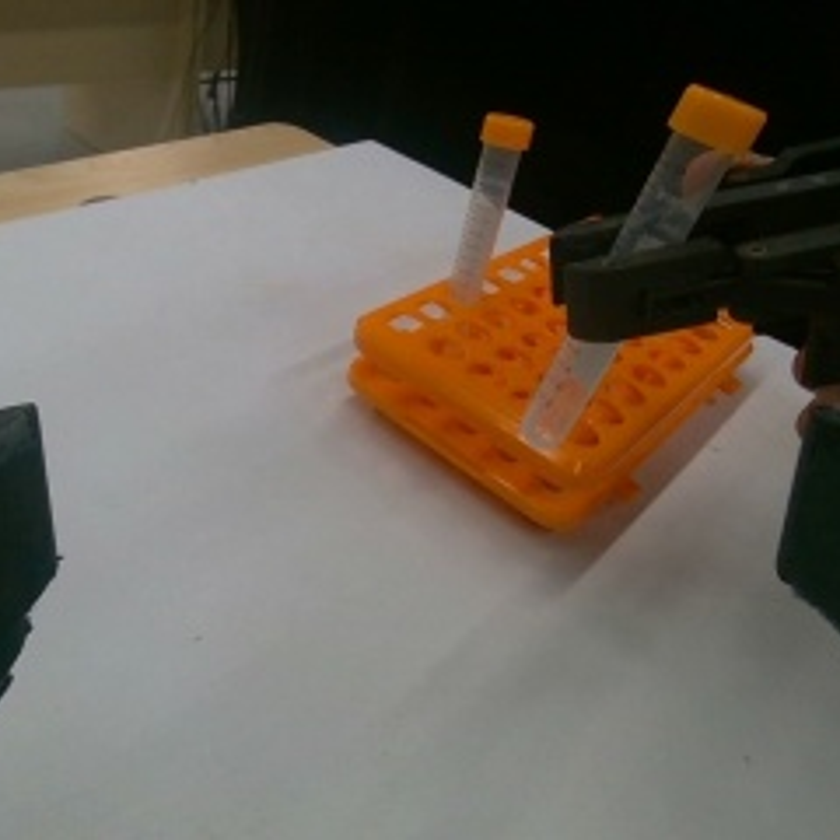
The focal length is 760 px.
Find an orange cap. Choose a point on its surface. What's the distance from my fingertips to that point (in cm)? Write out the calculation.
Where the fingertips would meet: pixel (403, 433), depth: about 11.2 cm
Orange cap: pixel (719, 120), depth: about 18.4 cm
Forward = object depth - fingertip depth = 18.4 - 11.2 = 7.2 cm
Right of the fingertips: about 8.4 cm
Down from the fingertips: about -7.5 cm
Distance = sqrt(forward^2 + right^2 + down^2) = sqrt(7.2^2 + 8.4^2 + (-7.5)^2) = 13.4 cm
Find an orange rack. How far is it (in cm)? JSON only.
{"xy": [453, 358], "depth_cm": 34.0}
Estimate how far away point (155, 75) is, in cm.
180.2
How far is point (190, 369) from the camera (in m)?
0.37
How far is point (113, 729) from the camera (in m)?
0.23
